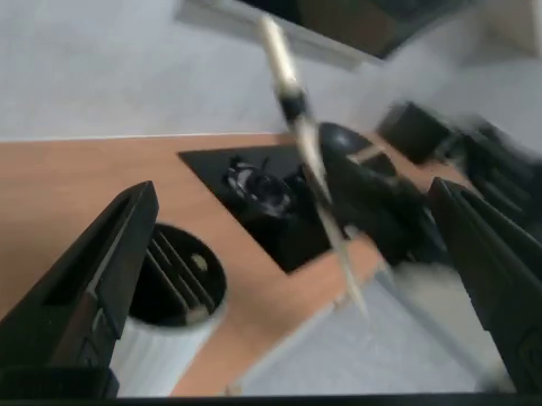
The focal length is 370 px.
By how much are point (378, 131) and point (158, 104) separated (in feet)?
4.05

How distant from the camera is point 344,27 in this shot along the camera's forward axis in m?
0.86

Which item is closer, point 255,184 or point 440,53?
point 255,184

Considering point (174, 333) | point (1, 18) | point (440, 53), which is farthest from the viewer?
point (440, 53)

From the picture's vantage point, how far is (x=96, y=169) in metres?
0.75

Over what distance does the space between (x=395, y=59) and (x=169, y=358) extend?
4.483 feet

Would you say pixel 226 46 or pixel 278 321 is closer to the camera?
pixel 278 321

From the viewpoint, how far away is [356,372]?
5.792ft

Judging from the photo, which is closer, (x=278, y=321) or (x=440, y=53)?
(x=278, y=321)

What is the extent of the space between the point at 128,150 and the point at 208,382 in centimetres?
54.6

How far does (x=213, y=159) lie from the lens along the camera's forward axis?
955mm

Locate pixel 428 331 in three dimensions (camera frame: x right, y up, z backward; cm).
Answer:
(88.3, -72.1, -207.1)

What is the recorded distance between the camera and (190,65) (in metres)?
0.82

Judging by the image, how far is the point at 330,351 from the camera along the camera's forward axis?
1760 millimetres

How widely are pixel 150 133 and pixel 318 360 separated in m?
1.31

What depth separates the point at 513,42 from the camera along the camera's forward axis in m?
1.73

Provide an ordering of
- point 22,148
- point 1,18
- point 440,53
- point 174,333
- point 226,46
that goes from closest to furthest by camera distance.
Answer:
1. point 174,333
2. point 1,18
3. point 22,148
4. point 226,46
5. point 440,53

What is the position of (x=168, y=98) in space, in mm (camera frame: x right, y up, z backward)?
(-232, 235, -835)

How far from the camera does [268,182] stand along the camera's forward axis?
923mm

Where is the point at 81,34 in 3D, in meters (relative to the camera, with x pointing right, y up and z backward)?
(-0.334, 0.298, -0.648)

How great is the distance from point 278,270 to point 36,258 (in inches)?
17.25

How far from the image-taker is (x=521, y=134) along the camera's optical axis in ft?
5.97

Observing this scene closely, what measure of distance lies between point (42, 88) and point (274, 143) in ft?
2.10
